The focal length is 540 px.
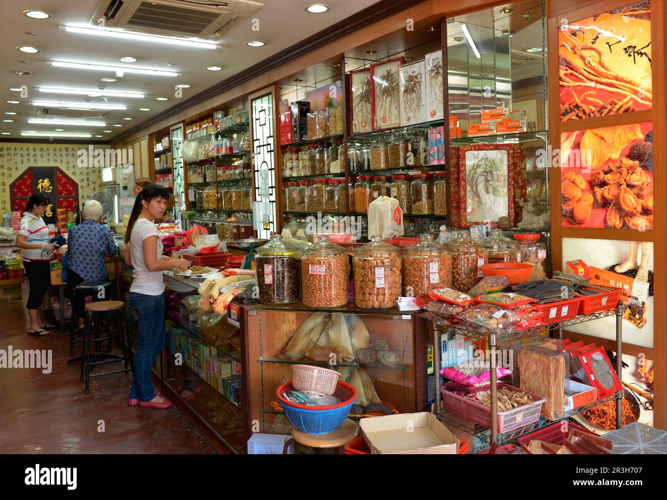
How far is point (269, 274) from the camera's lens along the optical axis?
8.31 ft

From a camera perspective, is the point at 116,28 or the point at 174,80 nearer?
the point at 116,28

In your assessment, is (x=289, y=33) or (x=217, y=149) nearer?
(x=289, y=33)

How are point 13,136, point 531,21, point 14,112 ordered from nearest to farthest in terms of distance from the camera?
point 531,21 → point 14,112 → point 13,136

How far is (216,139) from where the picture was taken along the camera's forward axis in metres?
7.77

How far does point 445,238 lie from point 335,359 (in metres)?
0.95

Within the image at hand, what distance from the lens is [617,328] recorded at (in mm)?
2666

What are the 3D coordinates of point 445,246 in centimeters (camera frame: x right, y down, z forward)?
(55, -2, 261)

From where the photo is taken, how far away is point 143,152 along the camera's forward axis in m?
10.5

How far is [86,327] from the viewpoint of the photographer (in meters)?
4.74

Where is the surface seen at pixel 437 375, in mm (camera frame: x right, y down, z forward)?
(473, 574, 2445)

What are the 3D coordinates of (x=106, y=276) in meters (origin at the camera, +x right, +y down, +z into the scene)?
(-2.37, 0.28, 5.59)

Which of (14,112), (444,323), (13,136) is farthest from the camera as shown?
(13,136)

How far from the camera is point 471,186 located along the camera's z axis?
3.80 meters

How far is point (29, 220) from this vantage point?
19.9ft

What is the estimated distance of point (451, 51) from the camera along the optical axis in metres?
3.85

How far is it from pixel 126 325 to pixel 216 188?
3478 millimetres

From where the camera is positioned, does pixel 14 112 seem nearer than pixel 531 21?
No

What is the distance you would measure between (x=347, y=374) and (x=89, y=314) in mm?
2959

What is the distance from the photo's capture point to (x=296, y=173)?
5918mm

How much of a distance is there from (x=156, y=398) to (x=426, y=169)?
279 cm

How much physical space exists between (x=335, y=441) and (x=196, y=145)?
684 centimetres

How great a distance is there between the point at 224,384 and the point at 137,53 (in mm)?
3885
